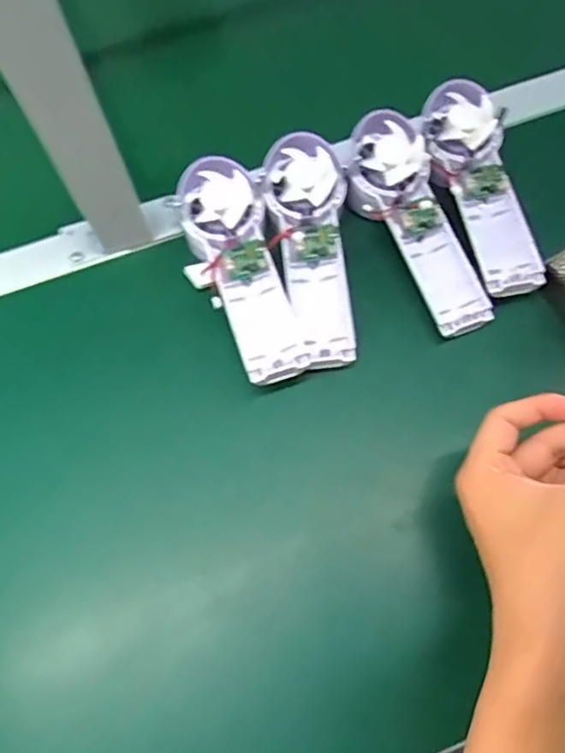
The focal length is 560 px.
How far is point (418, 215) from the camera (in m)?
0.409
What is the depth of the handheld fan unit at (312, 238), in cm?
42.4
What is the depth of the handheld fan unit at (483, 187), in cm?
43.6
